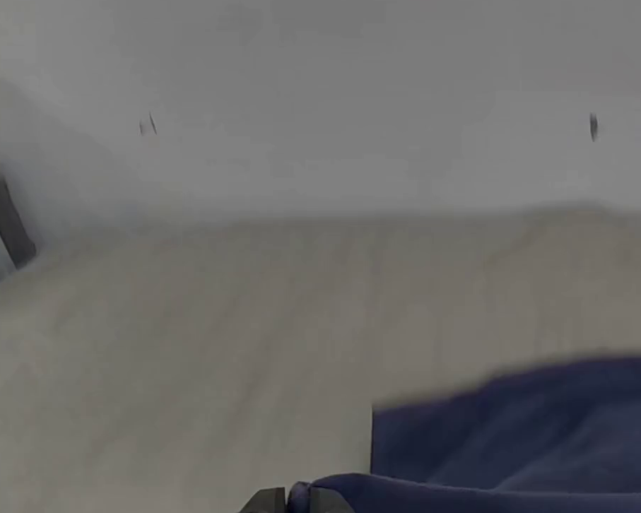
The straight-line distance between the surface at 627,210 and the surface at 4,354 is 1.256 m.
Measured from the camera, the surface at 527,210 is 0.757 m away.
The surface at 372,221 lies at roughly 0.781 m from the camera.
